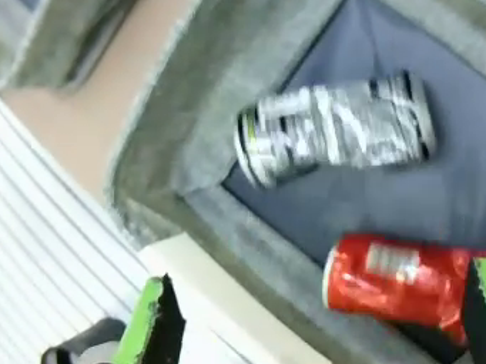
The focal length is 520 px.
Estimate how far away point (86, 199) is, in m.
0.576
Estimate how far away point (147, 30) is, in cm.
37.0
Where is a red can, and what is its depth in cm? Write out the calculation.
Position in the image: (382, 277)
Endpoints: (430, 326), (441, 245)
Size in the image = √((441 - 430)² + (326 - 245)²) = 82 px
Actual size ≈ 4.7 cm
Depth = focal length × actual size / size in the image = 520 × 4.7 / 82 = 29.8 cm
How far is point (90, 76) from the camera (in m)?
0.388
